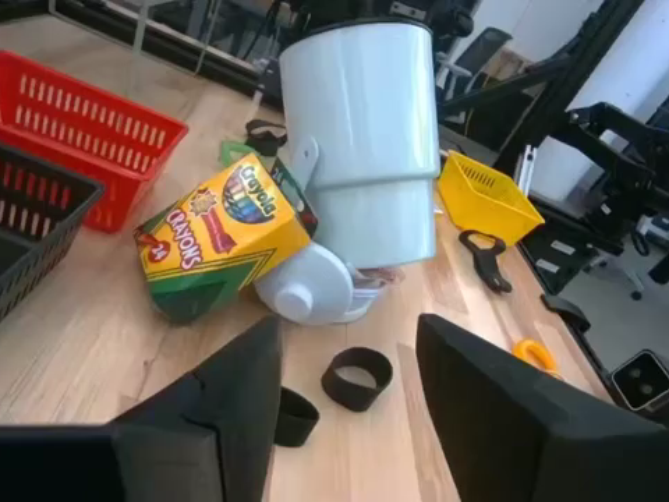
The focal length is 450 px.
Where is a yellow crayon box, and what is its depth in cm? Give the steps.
Location: (225, 234)
Endpoints: (149, 287), (296, 186)
Size in pixels = √((296 − 149)² + (287 − 186)²) = 178 px
True size ≈ 11.1 cm
Depth = focal length × true size / size in pixels = 450 × 11.1 / 178 = 28.1 cm
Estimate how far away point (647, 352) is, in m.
0.403
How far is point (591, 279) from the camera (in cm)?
327.5
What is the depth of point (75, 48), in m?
0.566
